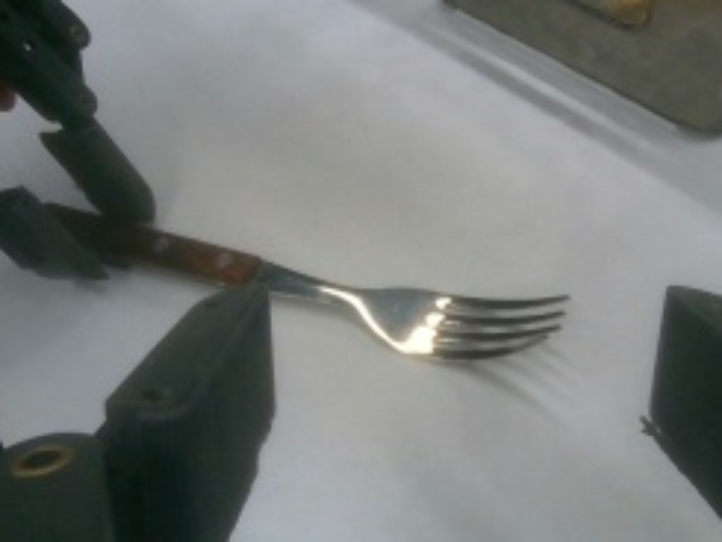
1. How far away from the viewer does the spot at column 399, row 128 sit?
roughly 10.2 in
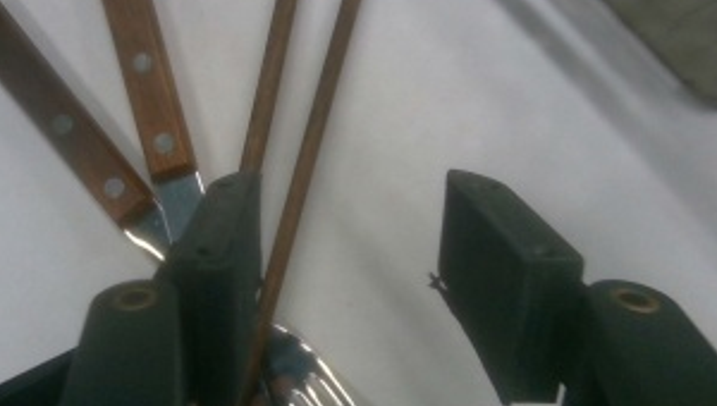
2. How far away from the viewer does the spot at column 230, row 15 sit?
roughly 6.5 in
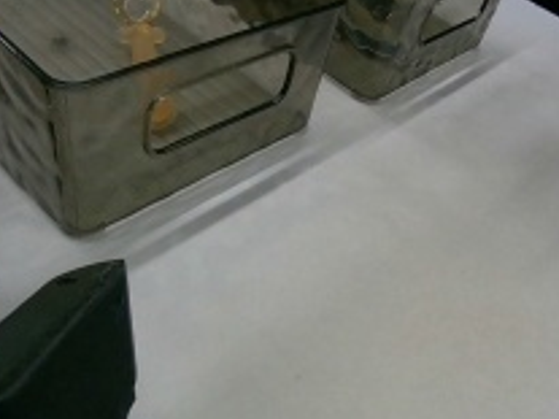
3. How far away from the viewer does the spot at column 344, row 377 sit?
roughly 8.8 in
